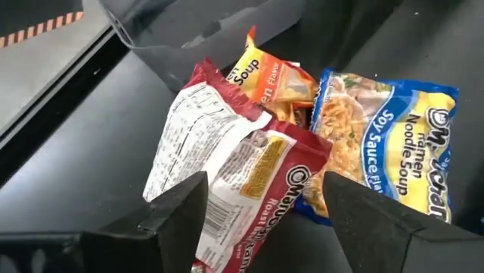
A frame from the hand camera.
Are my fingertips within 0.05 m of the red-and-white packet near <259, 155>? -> Yes
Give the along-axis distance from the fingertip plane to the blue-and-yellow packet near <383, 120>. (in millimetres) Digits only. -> 98
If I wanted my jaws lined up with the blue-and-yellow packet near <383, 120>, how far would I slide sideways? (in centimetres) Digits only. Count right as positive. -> 10.5
